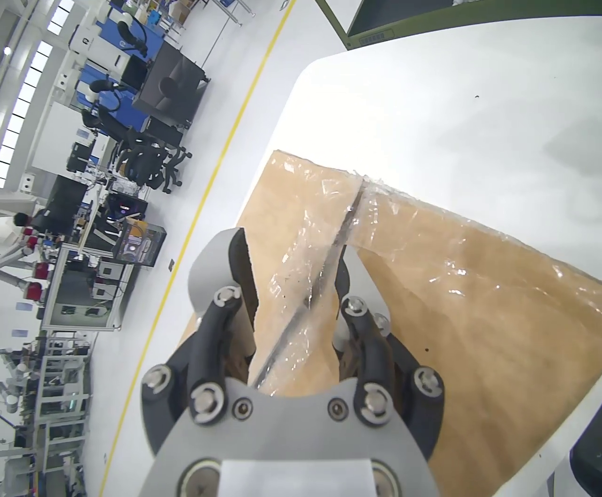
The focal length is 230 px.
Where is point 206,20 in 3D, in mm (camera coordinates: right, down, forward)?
(-1700, -4542, 4098)

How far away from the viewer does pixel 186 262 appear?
209.8 cm

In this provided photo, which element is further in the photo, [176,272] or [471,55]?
[176,272]

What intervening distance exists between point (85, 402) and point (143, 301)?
8.699 ft

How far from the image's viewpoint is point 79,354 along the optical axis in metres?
3.860

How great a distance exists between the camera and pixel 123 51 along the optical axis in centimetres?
261.3

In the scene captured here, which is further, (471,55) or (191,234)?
(191,234)

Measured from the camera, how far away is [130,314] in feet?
9.327

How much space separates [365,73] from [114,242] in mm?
3112

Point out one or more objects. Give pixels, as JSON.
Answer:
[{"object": "box", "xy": [471, 320]}]

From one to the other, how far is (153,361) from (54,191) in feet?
7.903

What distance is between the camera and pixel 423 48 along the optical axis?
1.031ft

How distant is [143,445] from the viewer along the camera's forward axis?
1872mm

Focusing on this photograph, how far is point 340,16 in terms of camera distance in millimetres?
1512

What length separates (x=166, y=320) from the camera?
209.1 centimetres

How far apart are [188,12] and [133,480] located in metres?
8.882

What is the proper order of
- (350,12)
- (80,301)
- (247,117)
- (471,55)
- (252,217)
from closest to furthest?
(252,217)
(471,55)
(350,12)
(247,117)
(80,301)

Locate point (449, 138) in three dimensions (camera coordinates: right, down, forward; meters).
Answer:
(0.195, -0.139, 0.268)
